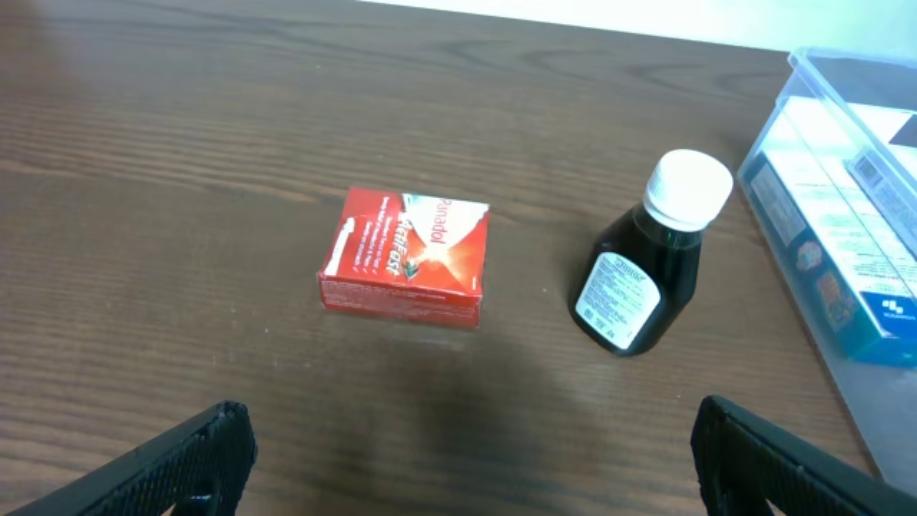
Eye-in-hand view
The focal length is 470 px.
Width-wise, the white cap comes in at 3.0 centimeters.
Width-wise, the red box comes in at 8.1 centimeters.
